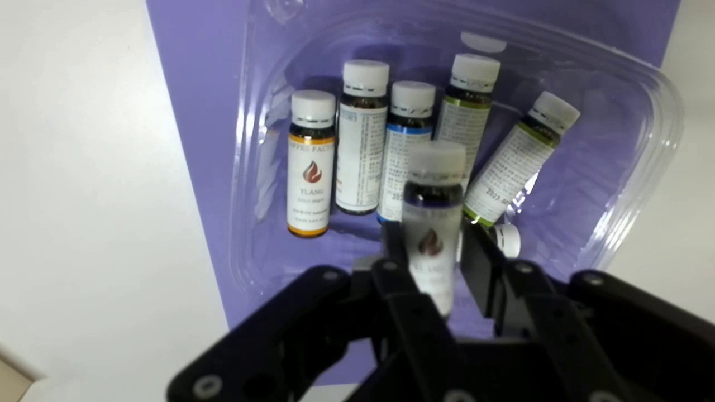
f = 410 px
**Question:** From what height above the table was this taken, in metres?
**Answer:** The camera is at 0.217 metres.

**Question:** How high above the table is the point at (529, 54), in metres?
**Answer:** It's 0.000 metres up.

